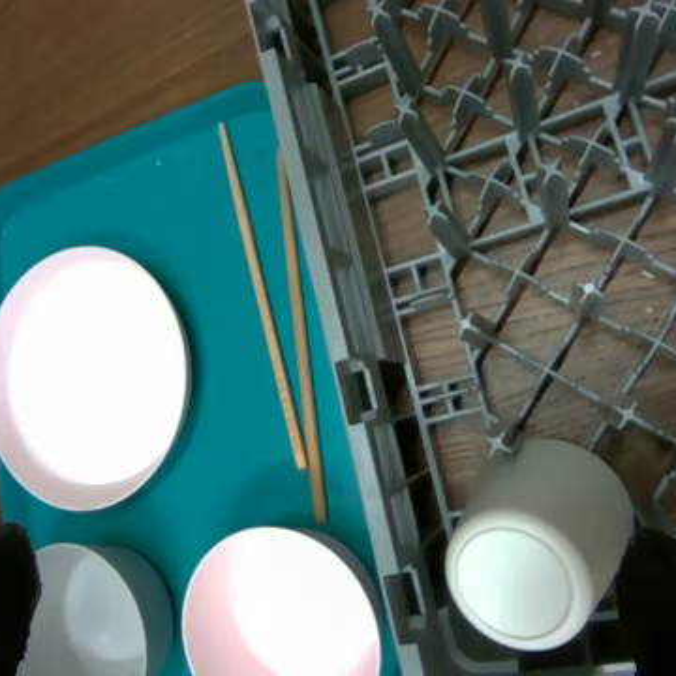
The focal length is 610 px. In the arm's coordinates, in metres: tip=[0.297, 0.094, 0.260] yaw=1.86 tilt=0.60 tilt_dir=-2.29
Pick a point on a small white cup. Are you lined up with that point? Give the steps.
Small white cup: at (537, 553)
Spot straight below the gripper: (490, 431)
Gap right in the picture ≈ 0.027 m
Gap up in the picture ≈ -0.037 m
Picture right, in the arm's axes = (cos(yaw), sin(yaw)) = (cos(1.86), sin(1.86)) = (-0.285, 0.958)
Picture up, in the arm's axes = (-sin(yaw), cos(yaw)) = (-0.958, -0.285)
Move = gap right × picture right + gap up × picture up = 0.027 × (-0.285, 0.958) + (-0.037) × (-0.958, -0.285) = (0.028, 0.036) m
Goal = tip + move = (0.297, 0.094) + (0.028, 0.036) = (0.325, 0.130) m
Distance to move = √(0.028² + 0.036²) = 0.046 m
Lined up (within 0.02 m)? 0.046 ≥ 0.02, so no
